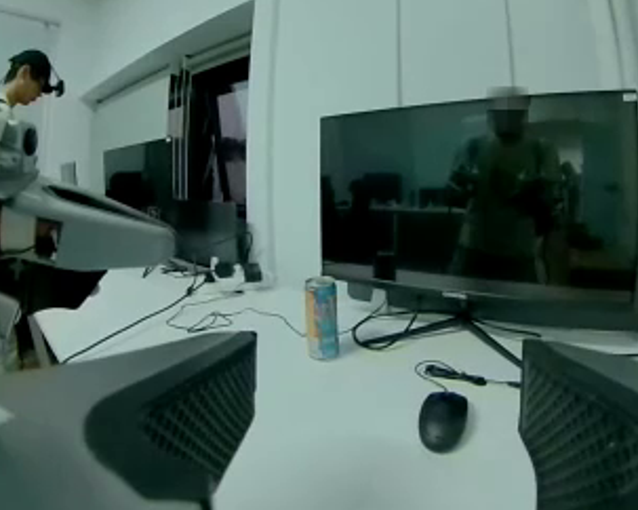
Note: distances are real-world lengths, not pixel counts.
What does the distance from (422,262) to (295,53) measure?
0.805 meters

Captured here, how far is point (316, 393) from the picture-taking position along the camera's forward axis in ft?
1.647

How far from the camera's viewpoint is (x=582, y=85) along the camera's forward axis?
48.6 centimetres

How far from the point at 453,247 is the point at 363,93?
54.0 centimetres

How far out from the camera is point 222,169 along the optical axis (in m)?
1.550

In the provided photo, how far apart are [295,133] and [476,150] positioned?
0.650 metres

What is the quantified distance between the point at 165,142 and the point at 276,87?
417mm

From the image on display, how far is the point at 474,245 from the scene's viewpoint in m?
0.513

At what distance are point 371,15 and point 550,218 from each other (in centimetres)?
75.5

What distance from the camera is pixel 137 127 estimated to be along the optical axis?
1886 millimetres

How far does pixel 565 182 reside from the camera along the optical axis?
394mm

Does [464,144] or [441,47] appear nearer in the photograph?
[464,144]

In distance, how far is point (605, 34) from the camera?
1.204 ft

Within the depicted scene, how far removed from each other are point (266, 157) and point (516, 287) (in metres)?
0.855

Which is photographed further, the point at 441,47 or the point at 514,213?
the point at 441,47

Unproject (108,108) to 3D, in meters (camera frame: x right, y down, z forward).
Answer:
(-1.696, -1.045, 2.165)

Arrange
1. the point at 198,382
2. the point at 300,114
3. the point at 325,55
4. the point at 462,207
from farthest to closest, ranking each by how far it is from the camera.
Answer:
the point at 300,114, the point at 325,55, the point at 462,207, the point at 198,382

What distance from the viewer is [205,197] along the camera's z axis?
1696 millimetres

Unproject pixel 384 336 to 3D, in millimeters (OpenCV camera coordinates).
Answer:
(127, 166, 638)

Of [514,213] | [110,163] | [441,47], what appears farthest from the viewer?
[110,163]

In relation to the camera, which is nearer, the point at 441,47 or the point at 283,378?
the point at 283,378

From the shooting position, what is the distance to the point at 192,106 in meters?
1.608

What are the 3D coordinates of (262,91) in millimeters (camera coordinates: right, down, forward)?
(-213, -549, 1007)
